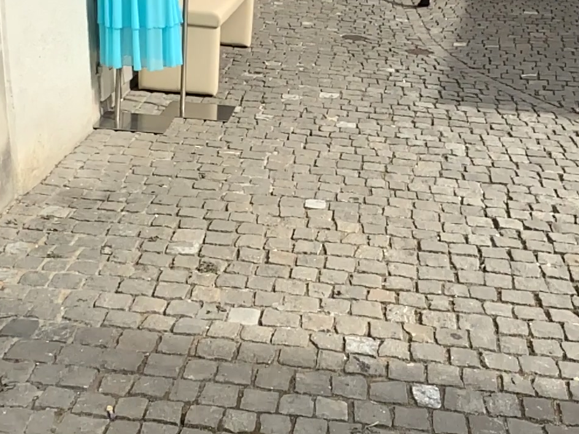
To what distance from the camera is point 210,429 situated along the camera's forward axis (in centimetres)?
247

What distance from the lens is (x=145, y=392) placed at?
2.60 meters

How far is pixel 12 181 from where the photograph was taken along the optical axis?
12.1ft

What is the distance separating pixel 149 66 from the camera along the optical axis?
15.3ft

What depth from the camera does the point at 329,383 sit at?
2719 millimetres

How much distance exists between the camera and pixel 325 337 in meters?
2.96

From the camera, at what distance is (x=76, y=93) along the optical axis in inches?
172

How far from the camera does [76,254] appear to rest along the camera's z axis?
11.0 feet

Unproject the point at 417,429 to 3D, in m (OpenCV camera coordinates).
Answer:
(0.33, 0.55, 2.55)

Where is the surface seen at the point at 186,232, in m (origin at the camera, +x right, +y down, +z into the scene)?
(-0.38, 0.05, 3.62)

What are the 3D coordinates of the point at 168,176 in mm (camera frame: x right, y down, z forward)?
(-514, -172, 4141)

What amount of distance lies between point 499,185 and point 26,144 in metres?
2.03

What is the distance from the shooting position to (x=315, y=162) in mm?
4469
